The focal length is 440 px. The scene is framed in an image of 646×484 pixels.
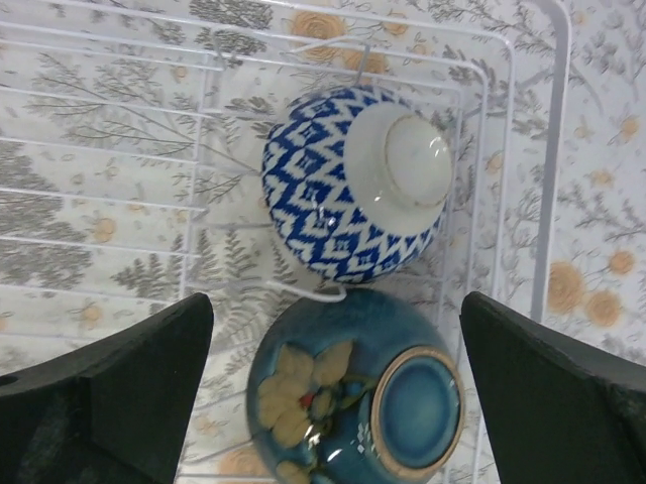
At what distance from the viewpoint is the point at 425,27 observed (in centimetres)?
32.0

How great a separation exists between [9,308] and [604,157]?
0.442 meters

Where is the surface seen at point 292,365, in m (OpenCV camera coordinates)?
(-0.014, 0.059, 0.207)

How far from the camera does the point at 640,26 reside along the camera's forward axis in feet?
1.094

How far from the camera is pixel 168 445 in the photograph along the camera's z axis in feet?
0.365

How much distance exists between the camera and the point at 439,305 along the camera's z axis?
1.042ft

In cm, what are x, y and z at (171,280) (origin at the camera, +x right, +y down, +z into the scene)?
(-10.4, 2.7, 30.3)

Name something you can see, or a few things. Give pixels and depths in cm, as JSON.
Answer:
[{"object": "blue-white zigzag bowl", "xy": [354, 196], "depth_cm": 20.6}, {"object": "dark teal bowl", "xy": [336, 383], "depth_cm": 19.5}]

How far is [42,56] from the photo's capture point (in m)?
0.298

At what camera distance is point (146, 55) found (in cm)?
30.3

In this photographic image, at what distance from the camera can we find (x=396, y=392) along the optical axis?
0.644 ft

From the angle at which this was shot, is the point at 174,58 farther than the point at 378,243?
Yes

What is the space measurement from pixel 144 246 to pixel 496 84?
28.0cm

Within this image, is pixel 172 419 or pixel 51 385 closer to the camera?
pixel 51 385

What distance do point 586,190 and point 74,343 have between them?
0.388 metres

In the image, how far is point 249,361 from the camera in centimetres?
30.7

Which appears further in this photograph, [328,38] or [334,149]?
[328,38]

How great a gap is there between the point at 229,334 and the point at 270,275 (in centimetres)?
4.9
